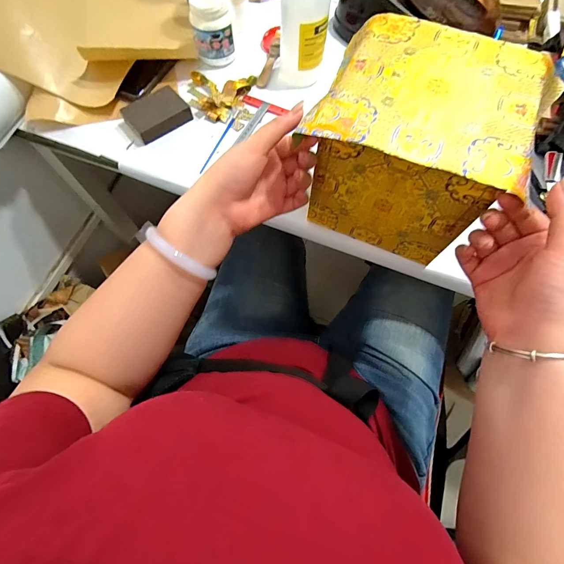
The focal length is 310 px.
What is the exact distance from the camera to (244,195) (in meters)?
0.315

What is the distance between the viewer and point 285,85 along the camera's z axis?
1.829ft

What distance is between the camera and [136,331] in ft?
1.033

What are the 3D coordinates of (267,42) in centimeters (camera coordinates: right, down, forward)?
(-2.9, -46.2, 60.3)

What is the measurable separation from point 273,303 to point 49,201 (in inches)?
23.55

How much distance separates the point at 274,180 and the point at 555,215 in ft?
0.841

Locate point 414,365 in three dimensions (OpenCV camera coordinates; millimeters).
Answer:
(210, 134, 497)

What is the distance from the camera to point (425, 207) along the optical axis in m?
0.338

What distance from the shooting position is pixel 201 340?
55.1 cm

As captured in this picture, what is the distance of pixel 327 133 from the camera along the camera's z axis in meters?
0.286

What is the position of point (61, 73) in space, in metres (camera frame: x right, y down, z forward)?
(-0.374, -0.353, 0.516)

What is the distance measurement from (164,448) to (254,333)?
1.171 feet

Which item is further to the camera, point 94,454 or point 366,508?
point 366,508

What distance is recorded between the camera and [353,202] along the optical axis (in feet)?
1.248

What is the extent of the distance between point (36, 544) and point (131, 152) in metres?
0.522

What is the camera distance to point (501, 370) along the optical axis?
0.285m

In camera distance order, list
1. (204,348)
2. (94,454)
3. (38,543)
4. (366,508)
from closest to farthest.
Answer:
(38,543)
(94,454)
(366,508)
(204,348)

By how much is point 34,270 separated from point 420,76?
876 mm

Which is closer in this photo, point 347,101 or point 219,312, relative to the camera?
point 347,101

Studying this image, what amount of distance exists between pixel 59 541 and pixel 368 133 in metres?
0.348

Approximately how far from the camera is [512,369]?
276mm

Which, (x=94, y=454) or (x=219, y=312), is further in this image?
(x=219, y=312)

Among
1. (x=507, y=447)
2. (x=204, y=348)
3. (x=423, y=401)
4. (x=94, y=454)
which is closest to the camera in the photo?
(x=94, y=454)
